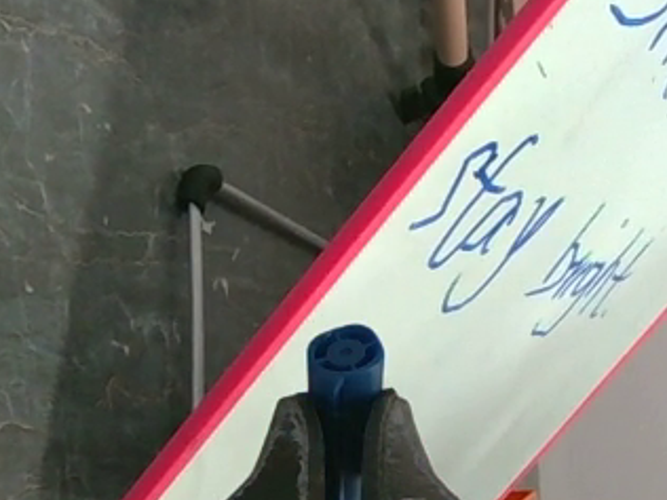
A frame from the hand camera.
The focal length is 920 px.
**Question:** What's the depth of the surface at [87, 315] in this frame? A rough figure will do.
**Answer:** It's roughly 29 cm from the lens.

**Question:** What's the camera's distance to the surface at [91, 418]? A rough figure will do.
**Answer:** 28 cm from the camera.

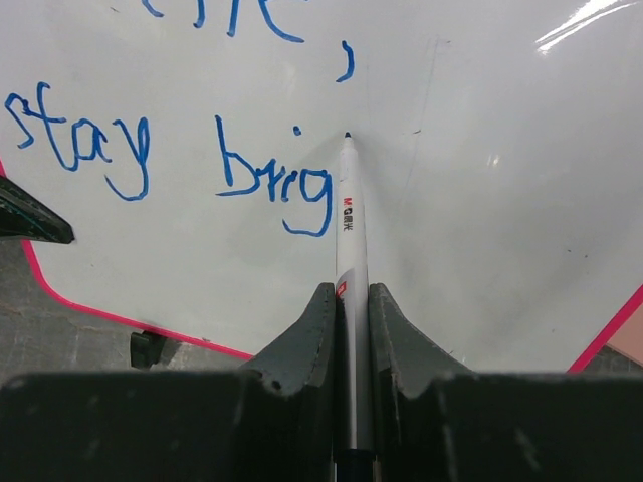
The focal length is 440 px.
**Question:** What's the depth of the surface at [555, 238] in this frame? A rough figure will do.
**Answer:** It's roughly 19 cm from the lens.

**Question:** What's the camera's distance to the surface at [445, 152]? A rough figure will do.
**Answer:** 18 cm from the camera.

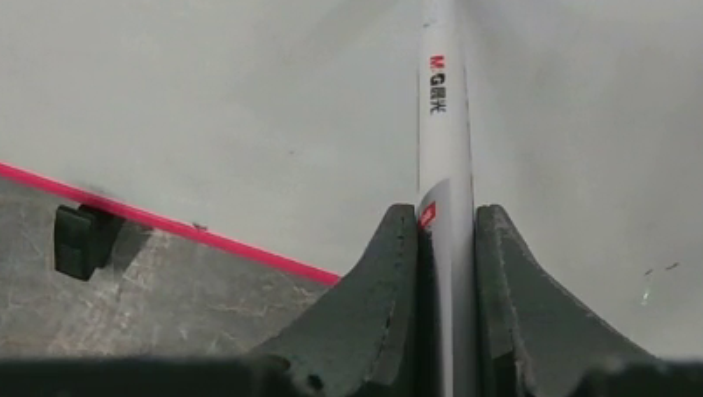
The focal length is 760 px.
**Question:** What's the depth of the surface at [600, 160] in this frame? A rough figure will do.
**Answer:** It's roughly 21 cm from the lens.

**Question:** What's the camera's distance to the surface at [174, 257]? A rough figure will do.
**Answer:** 31 cm from the camera.

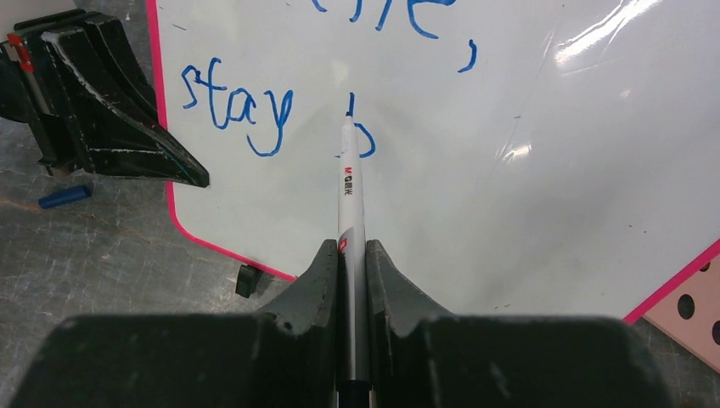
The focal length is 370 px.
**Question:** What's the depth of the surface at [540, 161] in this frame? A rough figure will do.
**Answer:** It's roughly 20 cm from the lens.

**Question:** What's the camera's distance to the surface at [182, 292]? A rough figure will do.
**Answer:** 33 cm from the camera.

